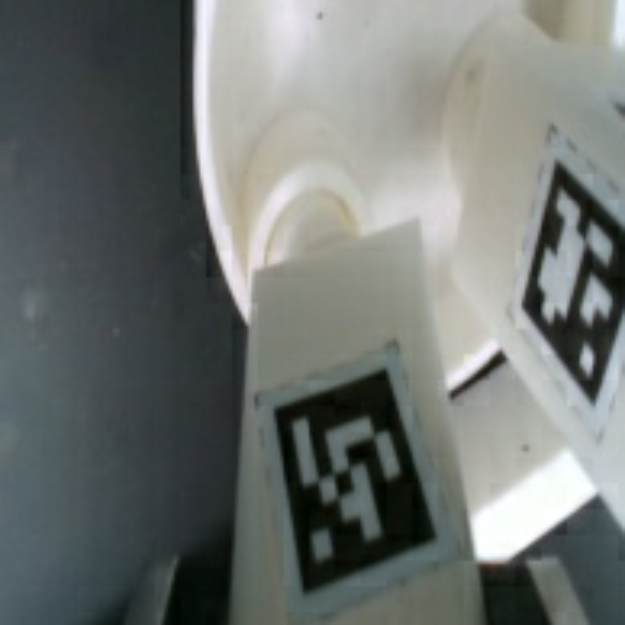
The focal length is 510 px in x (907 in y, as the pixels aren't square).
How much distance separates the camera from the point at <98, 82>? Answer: ~13.1 cm
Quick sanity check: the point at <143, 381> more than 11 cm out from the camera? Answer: yep
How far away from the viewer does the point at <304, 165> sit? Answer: ~13.1 cm
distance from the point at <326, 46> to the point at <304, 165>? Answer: ~1.8 cm
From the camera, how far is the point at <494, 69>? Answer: ~11.9 cm
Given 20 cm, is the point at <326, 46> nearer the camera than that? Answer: yep
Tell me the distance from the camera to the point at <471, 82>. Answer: ~13.7 cm
